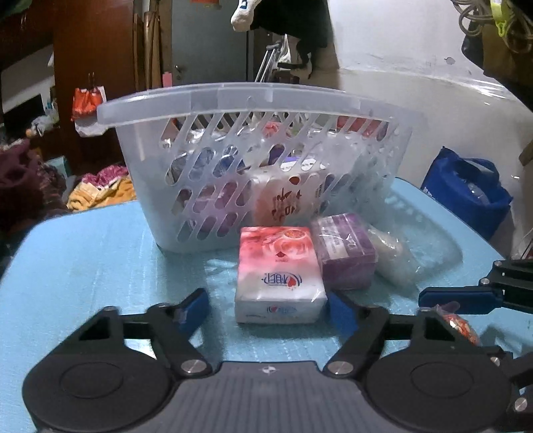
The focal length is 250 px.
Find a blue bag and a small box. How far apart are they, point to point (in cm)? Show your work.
Blue bag: pixel (467, 187), depth ~ 46.8 cm
Small box: pixel (280, 286), depth ~ 14.5 cm
Offset in the image plane ~ 52.5 cm
Depth offset = 46.8 - 14.5 = 32.3 cm
Straight-line distance = sqrt(offset in the image plane**2 + depth offset**2) = sqrt(52.5**2 + 32.3**2) = 61.6 cm
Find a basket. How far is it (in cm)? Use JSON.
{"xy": [217, 158], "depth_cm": 15.8}
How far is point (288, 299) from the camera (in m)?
0.14
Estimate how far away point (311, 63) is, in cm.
107.1
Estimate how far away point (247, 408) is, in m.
0.05
